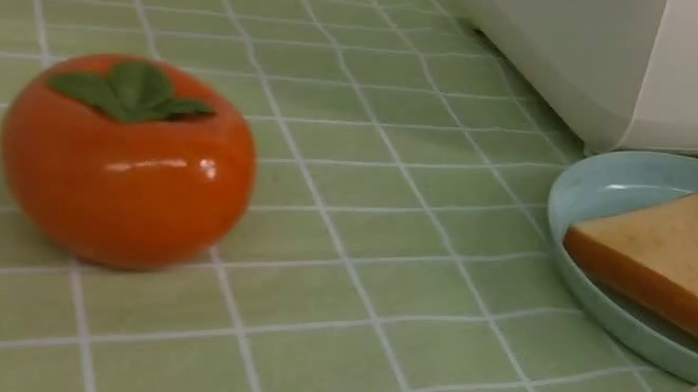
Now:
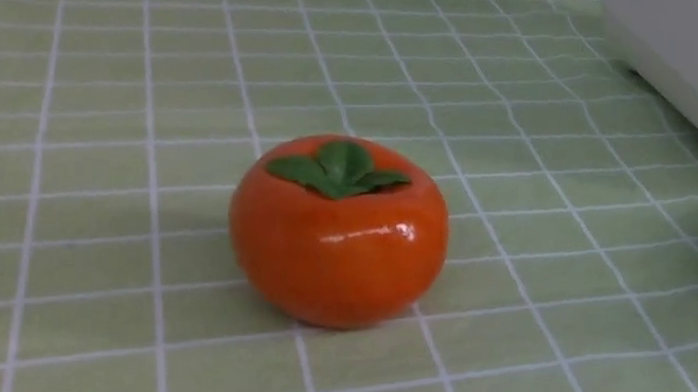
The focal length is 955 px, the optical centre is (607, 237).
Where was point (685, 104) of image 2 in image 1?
[529, 68]
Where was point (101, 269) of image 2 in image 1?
out of view
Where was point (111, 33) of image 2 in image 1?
out of view
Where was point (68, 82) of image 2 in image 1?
out of view
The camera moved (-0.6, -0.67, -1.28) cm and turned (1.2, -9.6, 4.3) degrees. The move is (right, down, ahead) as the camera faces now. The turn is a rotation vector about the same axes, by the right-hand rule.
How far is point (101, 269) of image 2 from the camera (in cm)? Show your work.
In image 1: out of view, so can't triangulate
Estimated depth ≈ 40.1 cm
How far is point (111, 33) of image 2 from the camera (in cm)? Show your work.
In image 1: out of view, so can't triangulate
Estimated depth ≈ 60.2 cm
